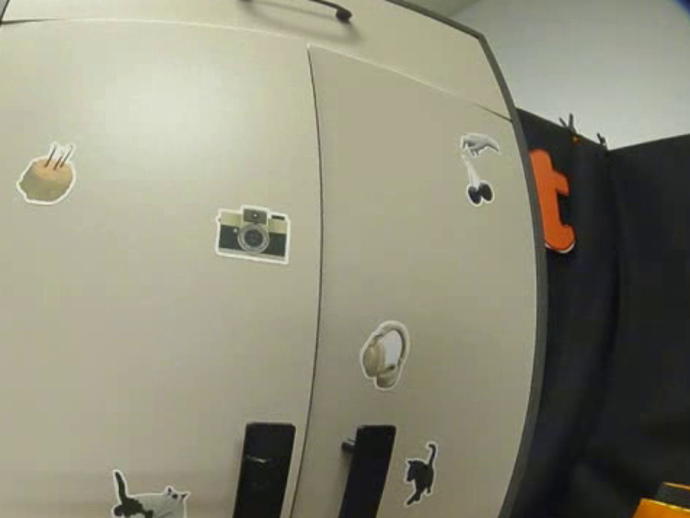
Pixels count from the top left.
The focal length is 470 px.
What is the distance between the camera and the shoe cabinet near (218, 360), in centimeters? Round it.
Roughly 30 cm.
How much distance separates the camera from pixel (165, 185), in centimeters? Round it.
Roughly 30 cm.
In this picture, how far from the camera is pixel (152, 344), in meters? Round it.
Roughly 0.28 m.
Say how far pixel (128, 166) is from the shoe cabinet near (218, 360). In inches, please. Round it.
Roughly 7 in.
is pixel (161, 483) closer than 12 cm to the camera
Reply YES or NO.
NO.
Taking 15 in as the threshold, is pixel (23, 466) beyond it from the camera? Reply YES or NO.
NO.
